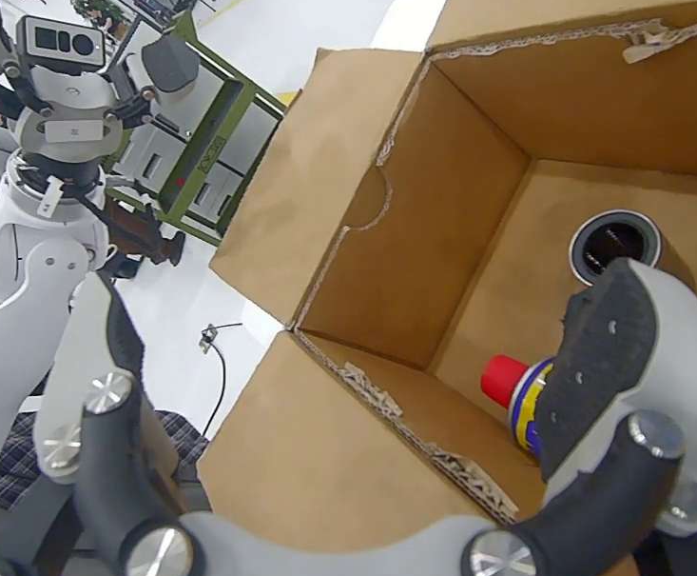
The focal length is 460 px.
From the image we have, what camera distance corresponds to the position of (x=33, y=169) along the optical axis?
0.342 m

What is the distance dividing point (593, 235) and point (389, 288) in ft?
0.516

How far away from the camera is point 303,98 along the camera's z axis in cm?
39.2

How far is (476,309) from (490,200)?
9.7 centimetres

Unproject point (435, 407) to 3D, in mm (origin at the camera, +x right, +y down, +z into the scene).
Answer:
(56, 79, 305)

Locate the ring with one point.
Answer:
[611,241]

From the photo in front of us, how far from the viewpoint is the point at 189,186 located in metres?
1.747

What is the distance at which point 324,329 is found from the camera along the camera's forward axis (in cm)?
34.9

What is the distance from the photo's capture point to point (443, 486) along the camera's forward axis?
0.200 meters

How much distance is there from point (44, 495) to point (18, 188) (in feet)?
1.165

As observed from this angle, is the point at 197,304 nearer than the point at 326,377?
No

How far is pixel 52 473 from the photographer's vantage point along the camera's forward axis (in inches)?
3.16

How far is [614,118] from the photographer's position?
275mm

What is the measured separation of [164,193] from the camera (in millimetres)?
1871

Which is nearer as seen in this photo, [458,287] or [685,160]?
[685,160]

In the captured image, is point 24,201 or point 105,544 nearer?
point 105,544

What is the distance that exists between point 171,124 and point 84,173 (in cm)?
171.2

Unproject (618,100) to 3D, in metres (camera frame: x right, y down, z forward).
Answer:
(0.160, -0.111, 0.255)
